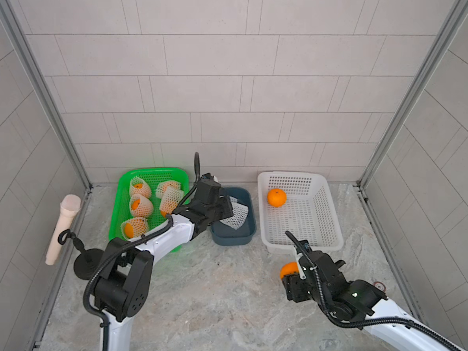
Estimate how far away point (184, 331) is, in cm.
84.4
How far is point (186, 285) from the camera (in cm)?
93.9
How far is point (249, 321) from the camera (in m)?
0.866
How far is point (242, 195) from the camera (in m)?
1.118
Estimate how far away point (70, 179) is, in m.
1.153
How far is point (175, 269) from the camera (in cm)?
97.7
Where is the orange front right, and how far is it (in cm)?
(276, 197), 112.2 cm
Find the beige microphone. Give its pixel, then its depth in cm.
(70, 204), 76.3 cm
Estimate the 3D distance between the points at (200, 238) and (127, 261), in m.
0.501
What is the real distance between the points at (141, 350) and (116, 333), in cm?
29.5
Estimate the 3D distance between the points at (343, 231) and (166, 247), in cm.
74.3
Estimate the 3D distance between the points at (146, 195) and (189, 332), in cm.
52.9
